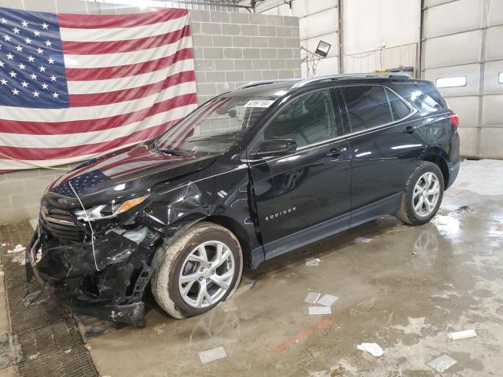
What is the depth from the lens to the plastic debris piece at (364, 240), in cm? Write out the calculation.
Edge pixels: (355, 240), (371, 240)
Physical size parallel to the image plane ≈ 17.8 cm
Apparent size = 371 − 355 = 16 px
Focal length ≈ 390 px
Distance from the camera = focal length × physical size ÷ apparent size = 390 × 17.8 ÷ 16 = 433.9 cm
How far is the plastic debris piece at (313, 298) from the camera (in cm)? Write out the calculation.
Edge pixels: (304, 301), (321, 293)
Physical size parallel to the image plane ≈ 14.3 cm
Apparent size = √((321 − 304)² + (301 − 293)²) = 19 px
Distance from the camera = focal length × physical size ÷ apparent size = 390 × 14.3 ÷ 19 = 293.5 cm
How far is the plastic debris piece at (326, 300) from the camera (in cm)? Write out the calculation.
Edge pixels: (316, 302), (338, 298)
Physical size parallel to the image plane ≈ 17.2 cm
Apparent size = √((338 − 316)² + (302 − 298)²) = 22 px
Distance from the camera = focal length × physical size ÷ apparent size = 390 × 17.2 ÷ 22 = 304.9 cm
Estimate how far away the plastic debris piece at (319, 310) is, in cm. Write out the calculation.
Edge pixels: (308, 310), (331, 310)
Physical size parallel to the image plane ≈ 16.7 cm
Apparent size = 331 − 308 = 23 px
Distance from the camera = focal length × physical size ÷ apparent size = 390 × 16.7 ÷ 23 = 283.2 cm
